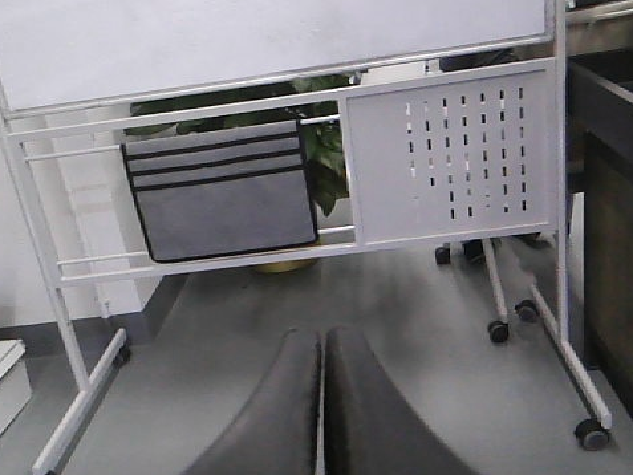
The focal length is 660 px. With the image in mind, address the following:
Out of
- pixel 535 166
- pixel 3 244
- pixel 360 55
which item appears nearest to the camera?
pixel 360 55

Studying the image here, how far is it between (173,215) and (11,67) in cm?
46.6

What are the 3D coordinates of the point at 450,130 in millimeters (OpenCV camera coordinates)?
(290, -231, 1415)

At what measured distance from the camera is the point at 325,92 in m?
1.375

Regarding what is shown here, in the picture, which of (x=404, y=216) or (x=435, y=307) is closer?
(x=404, y=216)

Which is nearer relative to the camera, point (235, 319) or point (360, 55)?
point (360, 55)

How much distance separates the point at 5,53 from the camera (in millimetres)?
1400

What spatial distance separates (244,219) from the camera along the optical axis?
1.493m

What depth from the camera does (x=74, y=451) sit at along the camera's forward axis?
1.649 meters

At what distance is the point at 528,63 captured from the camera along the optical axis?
4.340 ft

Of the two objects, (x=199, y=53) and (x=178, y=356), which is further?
(x=178, y=356)

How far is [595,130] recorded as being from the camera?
1263 mm

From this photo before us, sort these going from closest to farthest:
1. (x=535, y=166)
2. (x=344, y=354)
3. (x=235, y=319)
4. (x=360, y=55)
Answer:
(x=344, y=354) < (x=360, y=55) < (x=535, y=166) < (x=235, y=319)

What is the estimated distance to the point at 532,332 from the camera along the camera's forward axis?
1855 millimetres

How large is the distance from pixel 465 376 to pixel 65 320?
1.017 m

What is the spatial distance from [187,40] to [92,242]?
2.652 feet

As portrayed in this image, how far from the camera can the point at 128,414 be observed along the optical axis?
1.755m

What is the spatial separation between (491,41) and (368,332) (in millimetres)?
970

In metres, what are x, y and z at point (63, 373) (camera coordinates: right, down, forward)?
(-0.755, 0.405, 1.989)

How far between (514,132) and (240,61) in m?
0.602

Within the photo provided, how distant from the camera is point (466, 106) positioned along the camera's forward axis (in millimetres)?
1390

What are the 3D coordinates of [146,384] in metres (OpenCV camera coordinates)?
(-0.478, 0.413, 1.874)

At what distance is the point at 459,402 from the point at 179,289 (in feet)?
3.737
